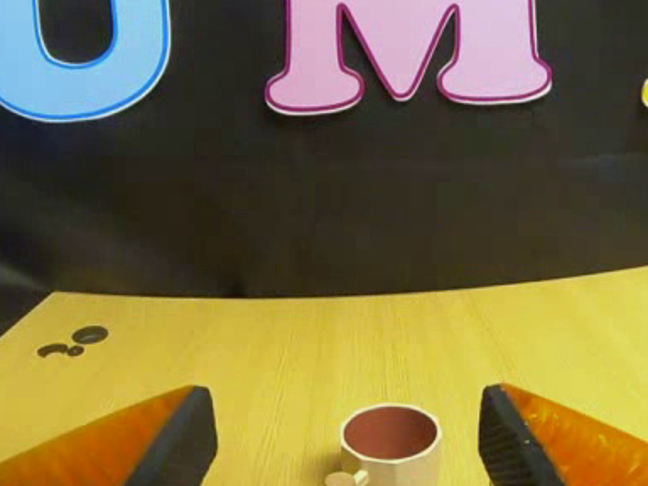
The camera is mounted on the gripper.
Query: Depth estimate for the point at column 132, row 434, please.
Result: about 128 mm
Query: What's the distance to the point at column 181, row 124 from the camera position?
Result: about 649 mm
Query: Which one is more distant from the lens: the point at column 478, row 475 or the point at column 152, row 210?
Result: the point at column 152, row 210
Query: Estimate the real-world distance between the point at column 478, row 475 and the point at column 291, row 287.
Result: about 415 mm
